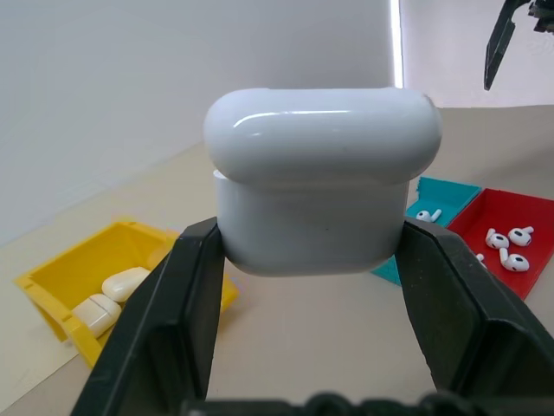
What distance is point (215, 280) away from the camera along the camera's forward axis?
0.083 m

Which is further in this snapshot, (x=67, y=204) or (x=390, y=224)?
(x=67, y=204)

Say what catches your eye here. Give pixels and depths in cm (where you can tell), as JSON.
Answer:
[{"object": "white case", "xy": [323, 183], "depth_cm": 7.4}, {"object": "worktop", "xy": [286, 347]}]

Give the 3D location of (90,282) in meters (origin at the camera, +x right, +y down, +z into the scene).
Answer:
(-0.192, 0.075, 0.348)

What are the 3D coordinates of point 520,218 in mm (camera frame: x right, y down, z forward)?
(247, 9, 337)

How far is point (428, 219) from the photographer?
364 mm

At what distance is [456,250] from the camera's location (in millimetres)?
72

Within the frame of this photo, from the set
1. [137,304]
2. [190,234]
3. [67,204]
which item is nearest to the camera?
[137,304]

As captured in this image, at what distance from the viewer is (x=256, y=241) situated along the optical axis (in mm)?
87

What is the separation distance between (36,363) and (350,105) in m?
0.366

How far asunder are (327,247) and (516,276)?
273 mm

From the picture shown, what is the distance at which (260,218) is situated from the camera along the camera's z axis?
83 mm

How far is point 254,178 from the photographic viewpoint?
72mm

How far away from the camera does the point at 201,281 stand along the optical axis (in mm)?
68

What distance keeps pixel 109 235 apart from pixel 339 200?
13.51 inches

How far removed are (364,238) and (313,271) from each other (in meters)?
0.017

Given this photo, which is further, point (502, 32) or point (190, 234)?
point (502, 32)

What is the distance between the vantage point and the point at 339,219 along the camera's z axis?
84 mm
